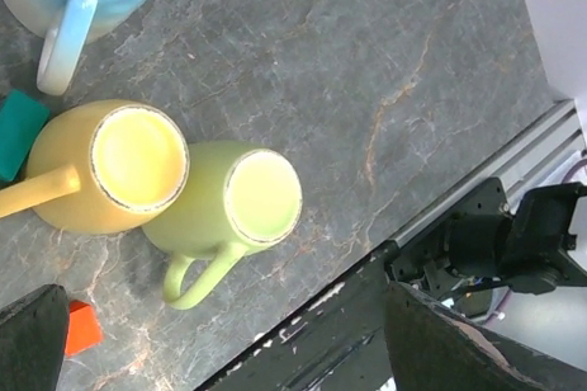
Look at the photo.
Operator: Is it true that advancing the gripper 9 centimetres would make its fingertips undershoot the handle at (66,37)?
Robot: Yes
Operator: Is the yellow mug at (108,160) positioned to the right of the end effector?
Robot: No
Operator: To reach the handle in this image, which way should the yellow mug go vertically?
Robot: Up
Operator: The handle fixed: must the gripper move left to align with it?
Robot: Yes
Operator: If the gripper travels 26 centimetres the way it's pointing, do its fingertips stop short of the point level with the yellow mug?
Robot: No
